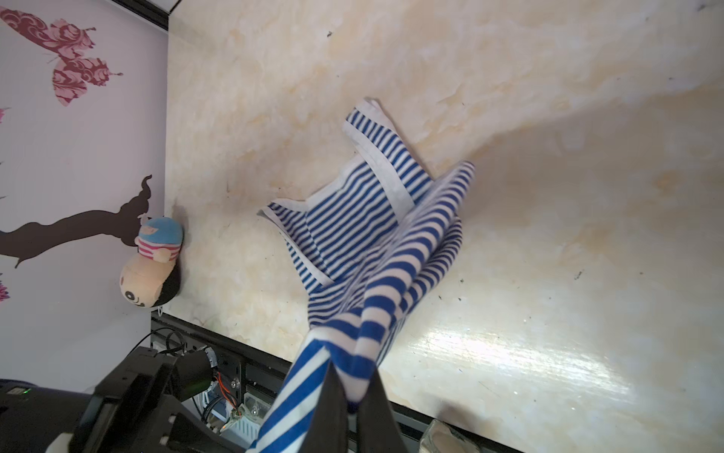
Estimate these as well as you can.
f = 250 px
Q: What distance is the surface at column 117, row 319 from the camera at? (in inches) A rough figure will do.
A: 23 inches
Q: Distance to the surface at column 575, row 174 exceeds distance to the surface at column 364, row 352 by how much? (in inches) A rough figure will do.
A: 4 inches
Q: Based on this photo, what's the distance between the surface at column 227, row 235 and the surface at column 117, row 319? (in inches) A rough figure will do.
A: 16 inches
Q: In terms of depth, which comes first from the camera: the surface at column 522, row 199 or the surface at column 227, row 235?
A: the surface at column 522, row 199
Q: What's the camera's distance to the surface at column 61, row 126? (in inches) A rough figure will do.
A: 21 inches
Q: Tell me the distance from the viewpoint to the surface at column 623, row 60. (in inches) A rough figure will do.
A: 7 inches
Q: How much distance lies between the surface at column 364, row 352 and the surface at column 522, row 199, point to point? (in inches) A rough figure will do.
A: 8 inches
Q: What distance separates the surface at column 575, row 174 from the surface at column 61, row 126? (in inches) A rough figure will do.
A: 35 inches
